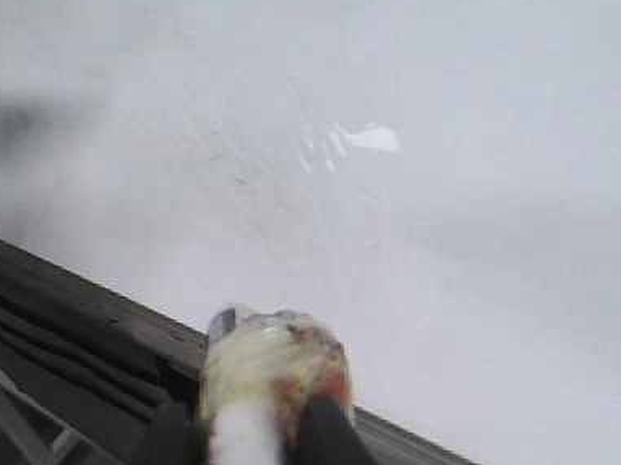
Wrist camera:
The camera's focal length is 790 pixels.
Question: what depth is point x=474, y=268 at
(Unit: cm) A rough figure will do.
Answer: I'd say 30 cm.

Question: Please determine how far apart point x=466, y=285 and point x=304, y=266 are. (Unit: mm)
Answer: About 75 mm.

